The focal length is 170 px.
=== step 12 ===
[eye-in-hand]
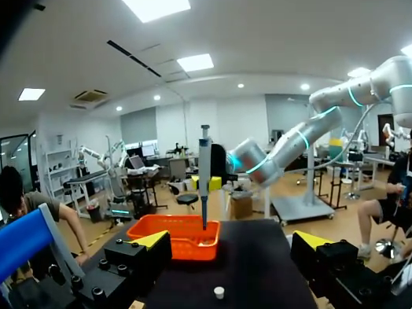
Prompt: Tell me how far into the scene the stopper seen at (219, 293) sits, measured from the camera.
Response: Approx. 0.9 feet

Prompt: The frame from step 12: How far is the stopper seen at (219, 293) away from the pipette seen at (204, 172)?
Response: Approx. 0.9 feet

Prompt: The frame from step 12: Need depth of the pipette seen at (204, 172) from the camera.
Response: Approx. 1.1 feet

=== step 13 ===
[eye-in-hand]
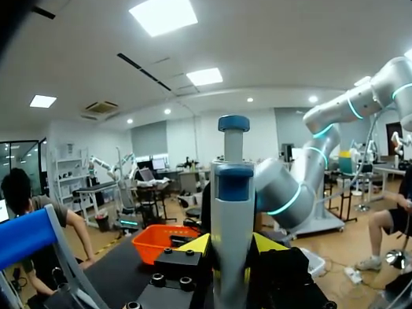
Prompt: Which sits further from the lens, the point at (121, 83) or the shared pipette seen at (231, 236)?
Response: The point at (121, 83)

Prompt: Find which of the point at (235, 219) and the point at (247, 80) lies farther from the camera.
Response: The point at (247, 80)

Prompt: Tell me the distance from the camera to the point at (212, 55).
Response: Approx. 7.5 feet

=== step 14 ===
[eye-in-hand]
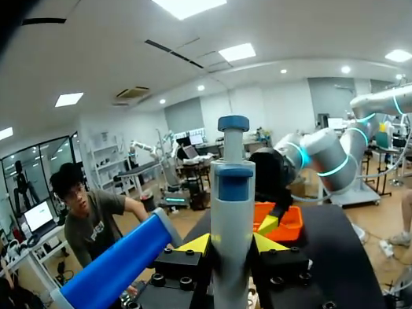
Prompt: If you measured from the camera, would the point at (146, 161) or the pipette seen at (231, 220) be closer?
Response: The pipette seen at (231, 220)

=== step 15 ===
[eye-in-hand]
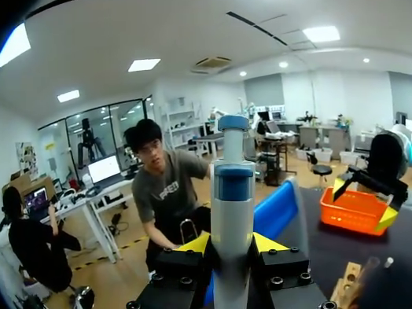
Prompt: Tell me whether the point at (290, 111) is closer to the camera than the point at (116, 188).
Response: No

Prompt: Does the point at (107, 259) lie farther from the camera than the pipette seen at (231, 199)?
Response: Yes

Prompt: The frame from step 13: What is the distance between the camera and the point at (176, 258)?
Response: Approx. 0.2 feet

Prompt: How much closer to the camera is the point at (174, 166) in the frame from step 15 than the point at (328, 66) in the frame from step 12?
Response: 4.9 feet

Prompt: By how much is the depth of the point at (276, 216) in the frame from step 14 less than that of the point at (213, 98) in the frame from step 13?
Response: 12.4 feet

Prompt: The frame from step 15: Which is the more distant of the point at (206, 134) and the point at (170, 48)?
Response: The point at (206, 134)

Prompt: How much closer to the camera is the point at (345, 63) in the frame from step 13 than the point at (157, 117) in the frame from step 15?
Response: 8.9 feet

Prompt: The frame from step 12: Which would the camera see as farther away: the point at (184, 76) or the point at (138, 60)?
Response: The point at (184, 76)

